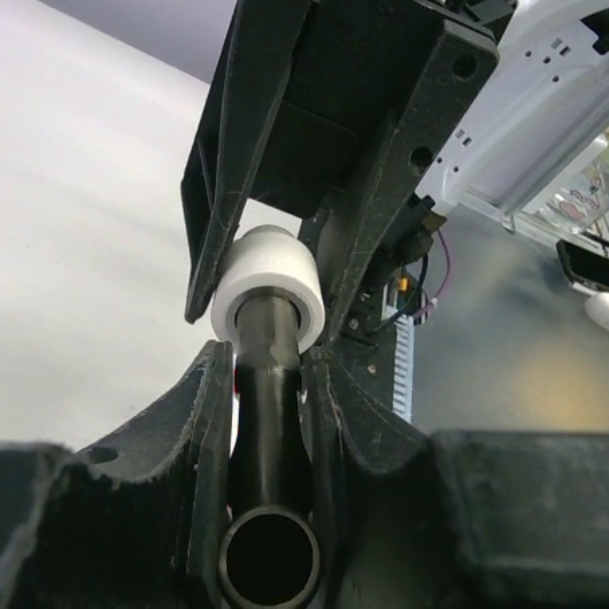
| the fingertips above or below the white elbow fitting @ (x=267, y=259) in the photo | Below. |
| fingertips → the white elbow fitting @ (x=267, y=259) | 3.6 cm. |
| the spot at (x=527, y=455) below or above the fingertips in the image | Below. |
